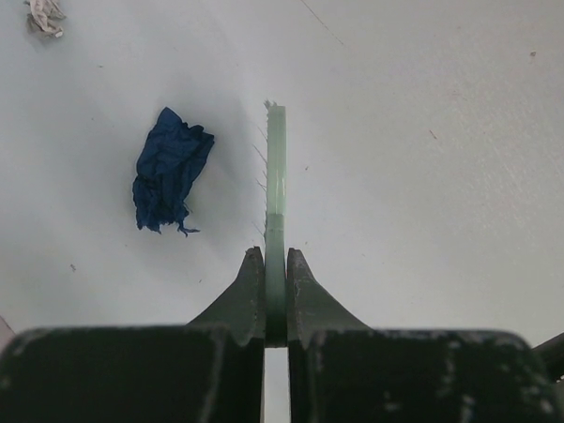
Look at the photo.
From the look of it, the spot at pixel <138, 196> is 34.7 centimetres from the camera.
The camera sees the spot at pixel <108, 26> at a depth of 33.4 centimetres.
Looking through the camera, the spot at pixel <429, 292> is about 35.7 centimetres away.
Between the spot at pixel <146, 283> and the spot at pixel <311, 71>, the one more in the foreground is the spot at pixel <311, 71>.
Relative to the camera, the spot at pixel <162, 114> sits at a depth of 33.7 centimetres.
The camera is separated from the spot at pixel <538, 210> by 33.4 centimetres.
As the crow flies, the spot at pixel <146, 283> to the spot at pixel <311, 71> is 26.4 centimetres.
